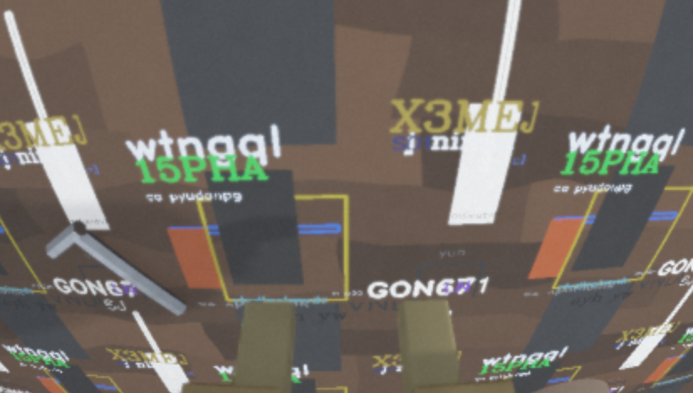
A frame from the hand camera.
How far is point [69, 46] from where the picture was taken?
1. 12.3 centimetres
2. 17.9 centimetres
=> 1
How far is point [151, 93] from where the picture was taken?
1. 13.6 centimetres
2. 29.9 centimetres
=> 1
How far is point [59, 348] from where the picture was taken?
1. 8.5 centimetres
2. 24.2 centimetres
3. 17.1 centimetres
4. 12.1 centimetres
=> 2
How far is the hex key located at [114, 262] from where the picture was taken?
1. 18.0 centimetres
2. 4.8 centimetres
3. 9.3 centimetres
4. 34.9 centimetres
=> 1
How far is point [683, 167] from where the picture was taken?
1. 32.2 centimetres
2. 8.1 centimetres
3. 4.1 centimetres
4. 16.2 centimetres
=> 4
